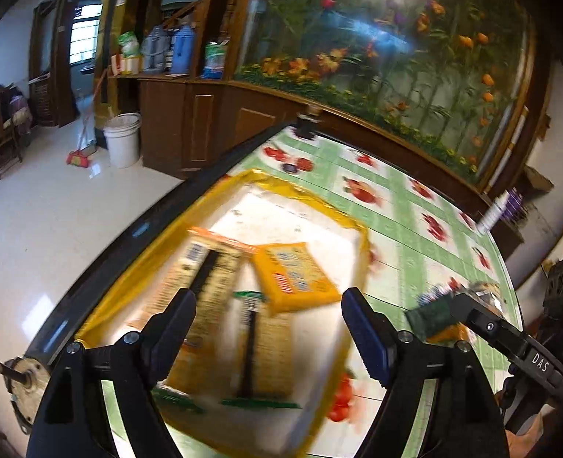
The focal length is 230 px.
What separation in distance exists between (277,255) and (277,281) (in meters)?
0.040

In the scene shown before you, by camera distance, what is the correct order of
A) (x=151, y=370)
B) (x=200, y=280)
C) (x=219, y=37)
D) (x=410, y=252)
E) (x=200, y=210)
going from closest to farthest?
(x=151, y=370) < (x=200, y=280) < (x=200, y=210) < (x=410, y=252) < (x=219, y=37)

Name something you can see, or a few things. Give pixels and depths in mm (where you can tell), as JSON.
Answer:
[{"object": "green fruit-print tablecloth", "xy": [400, 217], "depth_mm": 419}, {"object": "broom", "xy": [81, 158], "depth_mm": 1308}, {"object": "white bucket", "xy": [121, 139], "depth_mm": 1300}, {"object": "flower mural", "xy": [389, 62], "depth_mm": 900}, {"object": "yellow snack packet", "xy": [298, 275], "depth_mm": 212}, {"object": "white bottle", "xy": [494, 212]}]

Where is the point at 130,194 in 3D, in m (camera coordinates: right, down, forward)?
(-1.026, -0.238, 1.286)

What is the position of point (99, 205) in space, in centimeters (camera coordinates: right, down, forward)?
(-119.8, -15.8, 113.8)

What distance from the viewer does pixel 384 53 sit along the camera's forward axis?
0.870 m

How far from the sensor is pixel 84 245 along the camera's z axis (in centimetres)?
91.7

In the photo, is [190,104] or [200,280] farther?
[190,104]

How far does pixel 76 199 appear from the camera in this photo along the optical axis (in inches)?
43.53

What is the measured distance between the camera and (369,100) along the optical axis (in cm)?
109.1

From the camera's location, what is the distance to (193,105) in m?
1.168

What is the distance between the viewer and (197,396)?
0.413 ft

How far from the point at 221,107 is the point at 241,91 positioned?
0.577ft

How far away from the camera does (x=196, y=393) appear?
0.126 metres

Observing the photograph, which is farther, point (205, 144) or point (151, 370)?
point (205, 144)

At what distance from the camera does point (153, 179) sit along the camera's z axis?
4.762 ft

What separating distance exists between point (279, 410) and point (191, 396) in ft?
0.228

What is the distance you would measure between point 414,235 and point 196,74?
1478mm
